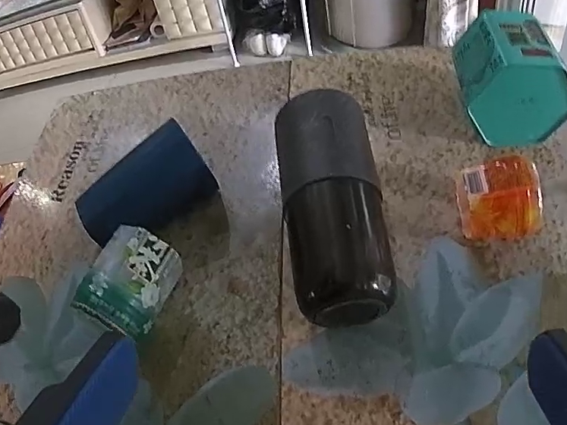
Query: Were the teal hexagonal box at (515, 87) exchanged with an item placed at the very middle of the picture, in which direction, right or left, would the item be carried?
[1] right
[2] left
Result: [1]
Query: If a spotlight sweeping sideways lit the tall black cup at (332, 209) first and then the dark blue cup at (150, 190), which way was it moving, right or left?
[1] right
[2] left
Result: [2]
